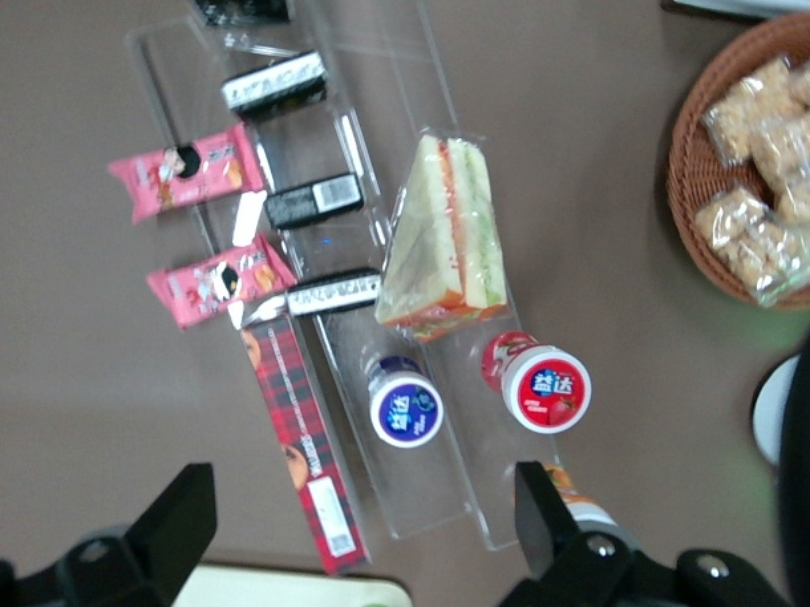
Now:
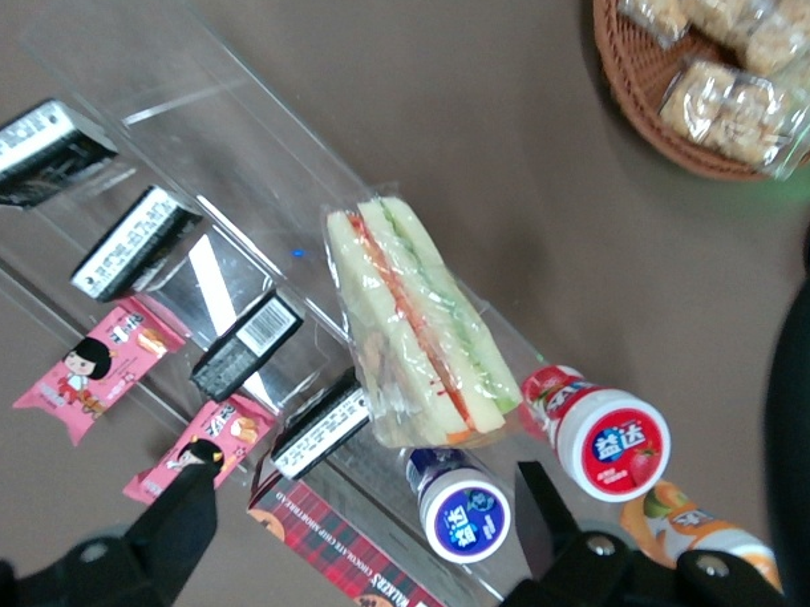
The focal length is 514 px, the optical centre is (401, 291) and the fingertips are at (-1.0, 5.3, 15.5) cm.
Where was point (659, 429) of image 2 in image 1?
[584, 392]
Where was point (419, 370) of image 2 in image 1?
[445, 248]
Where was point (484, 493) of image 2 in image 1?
[429, 396]
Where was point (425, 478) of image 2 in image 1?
[387, 370]
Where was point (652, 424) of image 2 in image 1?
[582, 385]
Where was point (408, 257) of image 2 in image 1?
[469, 185]
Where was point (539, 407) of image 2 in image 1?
[503, 350]
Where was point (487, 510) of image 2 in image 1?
[426, 411]
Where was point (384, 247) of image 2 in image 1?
[455, 170]
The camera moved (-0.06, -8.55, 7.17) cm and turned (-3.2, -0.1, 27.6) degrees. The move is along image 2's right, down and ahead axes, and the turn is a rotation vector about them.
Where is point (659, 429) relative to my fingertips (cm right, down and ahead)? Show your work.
Match in image 1: (584, 392)
Lens distortion: small
Corrected for the turn = (584, 392) rotated by (3.2, 0.1, -27.6) degrees = (603, 268)
Disparity in y = 268 - 429 = -161 px
Pixels from centre = 268 - 291 = -23 px
Depth = (focal length × move down - pixels from centre × move ahead) / disparity = (514 × (-8.55) - (-23) × 7.17) / (-161) = (-4394.7 - (-164.91)) / (-161) = -4229.79 / (-161) = 26.3 cm
Right of the camera ≈ 13.4 cm
Down from the camera ≈ 7.1 cm
Offset = (right, down, depth) - fingertips = (13.4, 7.1, 26.3) - (-1.0, 5.3, 15.5) = (14.4, 1.8, 10.8) cm
Between the fingers? no
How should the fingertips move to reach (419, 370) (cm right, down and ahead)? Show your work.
Match in image 1: (445, 248)
Lens distortion: small
Corrected for the turn = (445, 248) rotated by (3.2, 0.1, -27.6) degrees = (414, 204)
Disparity in y = 204 - 370 = -166 px
Pixels from centre = 204 - 291 = -87 px
Depth = (focal length × move down - pixels from centre × move ahead) / disparity = (514 × (-8.55) - (-87) × 7.17) / (-166) = (-4394.7 - (-623.79)) / (-166) = -3770.91 / (-166) = 22.7 cm
Right of the camera = (x - centre x) × depth / focal length = (419 - 401) × 22.7 / 514 = 0.8 cm
Down from the camera = (y - centre y) × depth / focal length = (370 - 291) × 22.7 / 514 = 3.5 cm
Offset = (right, down, depth) - fingertips = (0.8, 3.5, 22.7) - (-1.0, 5.3, 15.5) = (1.8, -1.8, 7.2) cm
Between the fingers? no
